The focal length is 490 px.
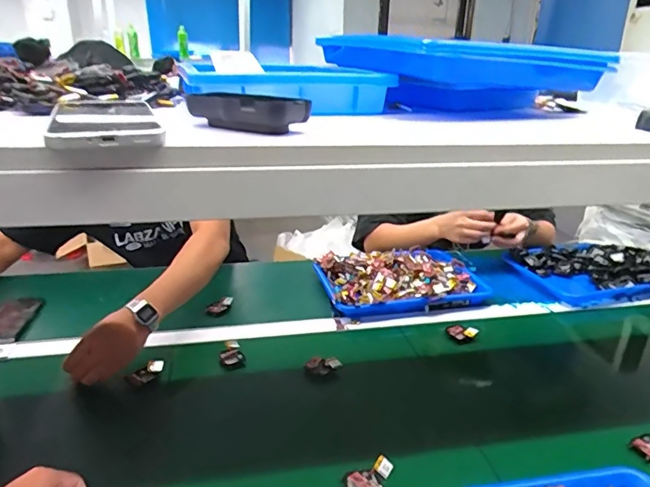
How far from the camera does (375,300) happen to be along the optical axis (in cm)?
94.7

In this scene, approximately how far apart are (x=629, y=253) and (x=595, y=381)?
127.6 centimetres

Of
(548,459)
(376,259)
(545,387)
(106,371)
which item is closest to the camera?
(548,459)

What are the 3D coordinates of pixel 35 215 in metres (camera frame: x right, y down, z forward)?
(-0.205, -0.020, 0.349)

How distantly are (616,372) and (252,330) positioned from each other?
1.912 meters

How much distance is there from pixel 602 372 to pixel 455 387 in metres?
1.293

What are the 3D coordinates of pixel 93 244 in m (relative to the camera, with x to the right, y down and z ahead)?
(-1.092, 0.006, 2.324)

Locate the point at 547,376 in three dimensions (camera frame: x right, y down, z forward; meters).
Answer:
(1.006, 0.599, 2.227)

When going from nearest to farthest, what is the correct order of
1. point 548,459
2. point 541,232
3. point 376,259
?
1. point 548,459
2. point 376,259
3. point 541,232

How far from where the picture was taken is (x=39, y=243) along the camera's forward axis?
3.447ft

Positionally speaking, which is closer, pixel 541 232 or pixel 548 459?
pixel 548 459

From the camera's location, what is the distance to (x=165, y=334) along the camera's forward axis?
0.860 metres

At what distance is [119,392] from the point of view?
0.730 meters

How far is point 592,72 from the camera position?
539 mm

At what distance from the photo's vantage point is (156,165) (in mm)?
346

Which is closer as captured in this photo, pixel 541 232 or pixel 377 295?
pixel 377 295

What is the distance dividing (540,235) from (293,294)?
2.121 feet

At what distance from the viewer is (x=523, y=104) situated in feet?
2.117

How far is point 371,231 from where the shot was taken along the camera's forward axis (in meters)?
1.262

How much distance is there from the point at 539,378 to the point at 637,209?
129.8 cm

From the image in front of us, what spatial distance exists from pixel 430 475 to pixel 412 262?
52.5cm

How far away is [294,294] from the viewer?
1.141 meters
